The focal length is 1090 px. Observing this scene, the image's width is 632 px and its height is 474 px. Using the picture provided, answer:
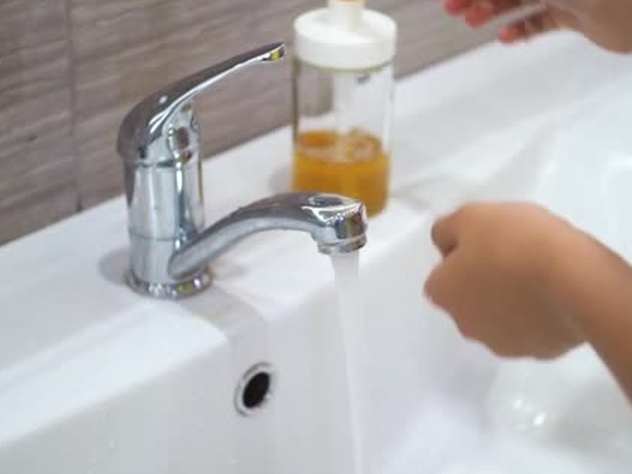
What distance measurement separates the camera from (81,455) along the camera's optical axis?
502 mm

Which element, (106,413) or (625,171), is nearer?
(106,413)

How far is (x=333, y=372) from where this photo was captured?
61 centimetres

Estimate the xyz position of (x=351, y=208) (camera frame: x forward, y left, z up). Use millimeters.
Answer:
(487, -16, 13)

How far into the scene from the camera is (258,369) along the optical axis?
1.86 ft

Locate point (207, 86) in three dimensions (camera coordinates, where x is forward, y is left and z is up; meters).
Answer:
(0.51, 0.05, 0.07)

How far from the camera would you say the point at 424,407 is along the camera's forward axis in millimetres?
699

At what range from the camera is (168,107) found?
1.66 feet

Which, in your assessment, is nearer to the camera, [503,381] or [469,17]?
[469,17]

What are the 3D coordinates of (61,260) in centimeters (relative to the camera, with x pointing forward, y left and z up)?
(59, 14, -1)

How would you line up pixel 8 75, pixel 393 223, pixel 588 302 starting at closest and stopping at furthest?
pixel 588 302, pixel 8 75, pixel 393 223

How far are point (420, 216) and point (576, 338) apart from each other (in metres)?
0.19

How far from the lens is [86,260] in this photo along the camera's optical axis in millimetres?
591

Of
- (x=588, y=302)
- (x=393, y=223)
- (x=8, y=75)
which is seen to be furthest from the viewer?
(x=393, y=223)

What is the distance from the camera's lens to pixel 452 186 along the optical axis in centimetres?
70

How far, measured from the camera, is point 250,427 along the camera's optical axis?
574 millimetres

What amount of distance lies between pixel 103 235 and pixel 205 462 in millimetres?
142

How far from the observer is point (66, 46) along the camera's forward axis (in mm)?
565

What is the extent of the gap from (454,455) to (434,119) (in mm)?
236

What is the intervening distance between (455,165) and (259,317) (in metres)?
0.22

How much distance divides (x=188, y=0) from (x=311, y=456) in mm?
266

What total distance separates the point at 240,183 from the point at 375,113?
0.32 ft

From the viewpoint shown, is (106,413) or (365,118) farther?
(365,118)
